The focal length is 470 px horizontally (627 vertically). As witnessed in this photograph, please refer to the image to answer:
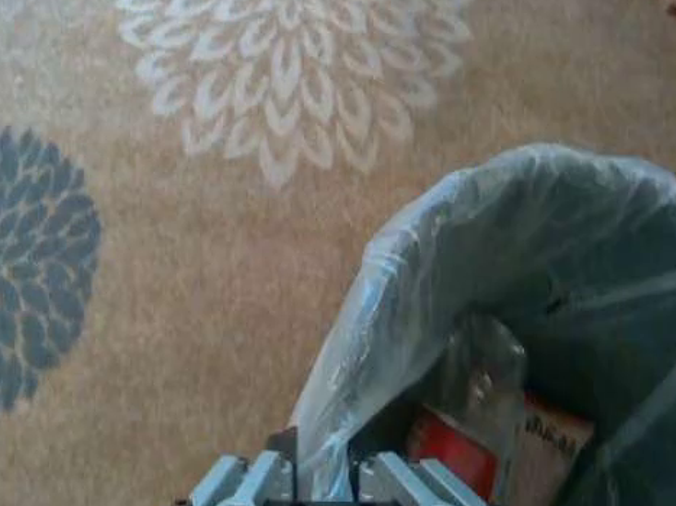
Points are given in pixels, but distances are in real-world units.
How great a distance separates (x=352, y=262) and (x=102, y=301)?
240 millimetres

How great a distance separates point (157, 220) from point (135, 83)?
126mm

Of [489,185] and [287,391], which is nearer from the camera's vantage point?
[489,185]

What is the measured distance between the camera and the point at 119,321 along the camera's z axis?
420mm

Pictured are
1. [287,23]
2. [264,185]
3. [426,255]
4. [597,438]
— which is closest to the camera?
[426,255]

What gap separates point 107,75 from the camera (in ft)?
1.613

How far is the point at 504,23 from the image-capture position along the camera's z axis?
569mm

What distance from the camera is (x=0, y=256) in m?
0.437

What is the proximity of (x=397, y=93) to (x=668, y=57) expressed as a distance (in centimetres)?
32.0

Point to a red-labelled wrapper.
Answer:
[465,447]

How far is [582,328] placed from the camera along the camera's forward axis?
0.258 m

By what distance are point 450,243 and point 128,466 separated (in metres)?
0.318

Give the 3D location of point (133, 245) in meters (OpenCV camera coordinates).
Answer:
(-0.197, -0.006, 0.440)

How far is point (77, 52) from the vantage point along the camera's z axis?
496 mm

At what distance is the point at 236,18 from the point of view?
0.535 metres

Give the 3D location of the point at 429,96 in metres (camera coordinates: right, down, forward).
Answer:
(0.097, -0.127, 0.527)

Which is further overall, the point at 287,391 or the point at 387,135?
the point at 387,135

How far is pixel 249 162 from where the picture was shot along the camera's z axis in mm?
478

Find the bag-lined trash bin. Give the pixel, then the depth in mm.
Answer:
(582,230), 233 mm
